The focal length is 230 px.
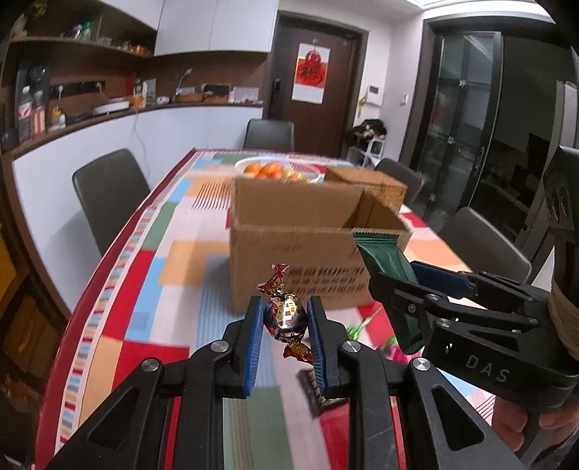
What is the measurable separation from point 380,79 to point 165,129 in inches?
87.13

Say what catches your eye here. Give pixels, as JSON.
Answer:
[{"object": "open cardboard box", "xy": [306, 229]}]

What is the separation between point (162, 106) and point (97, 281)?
6.087ft

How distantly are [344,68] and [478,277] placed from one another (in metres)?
2.698

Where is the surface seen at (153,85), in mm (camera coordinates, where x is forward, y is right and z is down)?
(1626, -1304, -1478)

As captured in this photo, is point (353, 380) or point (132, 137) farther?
point (132, 137)

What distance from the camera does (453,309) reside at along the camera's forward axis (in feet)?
0.301

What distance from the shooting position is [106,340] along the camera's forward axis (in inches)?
8.66

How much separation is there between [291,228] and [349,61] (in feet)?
8.747

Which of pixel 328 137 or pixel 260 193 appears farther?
pixel 328 137

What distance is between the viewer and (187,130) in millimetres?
1734

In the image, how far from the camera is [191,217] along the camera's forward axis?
1.690 feet

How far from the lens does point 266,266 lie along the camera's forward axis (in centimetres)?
26.2

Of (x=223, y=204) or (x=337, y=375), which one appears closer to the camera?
(x=337, y=375)

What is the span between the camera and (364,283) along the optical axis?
315 millimetres

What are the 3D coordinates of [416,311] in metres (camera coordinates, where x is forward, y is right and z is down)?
(0.105, 0.067, 0.040)

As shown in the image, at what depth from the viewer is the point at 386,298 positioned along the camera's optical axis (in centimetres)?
13.3

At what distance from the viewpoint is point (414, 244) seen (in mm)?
563
